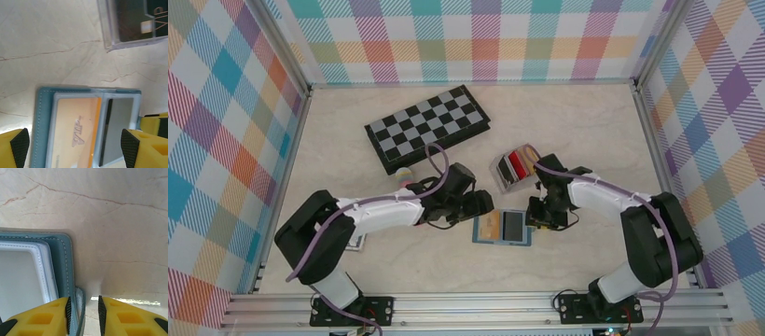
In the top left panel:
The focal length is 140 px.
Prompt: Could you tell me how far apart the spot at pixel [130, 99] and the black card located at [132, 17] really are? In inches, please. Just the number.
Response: 4.0

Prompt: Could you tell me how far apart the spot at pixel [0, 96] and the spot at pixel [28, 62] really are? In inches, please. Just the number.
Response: 1.4

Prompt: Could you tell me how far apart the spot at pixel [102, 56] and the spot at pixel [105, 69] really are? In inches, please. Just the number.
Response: 0.6

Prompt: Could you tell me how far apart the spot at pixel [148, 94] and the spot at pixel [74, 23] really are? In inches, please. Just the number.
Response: 6.8

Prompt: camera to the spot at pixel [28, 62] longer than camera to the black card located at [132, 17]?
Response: no

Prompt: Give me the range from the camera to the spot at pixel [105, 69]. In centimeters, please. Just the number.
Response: 16.4

